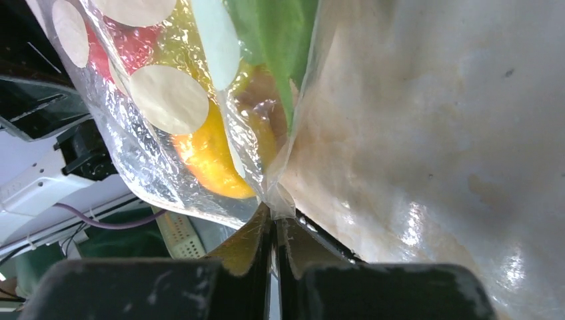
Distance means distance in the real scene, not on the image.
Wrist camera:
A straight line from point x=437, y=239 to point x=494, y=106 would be 5.4 cm long.
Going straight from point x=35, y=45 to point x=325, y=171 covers 26.8 cm.
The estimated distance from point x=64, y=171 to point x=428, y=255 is 47.9 cm.
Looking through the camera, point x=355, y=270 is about 3.3 cm away.
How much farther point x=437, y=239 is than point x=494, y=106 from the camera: 3.4 cm.
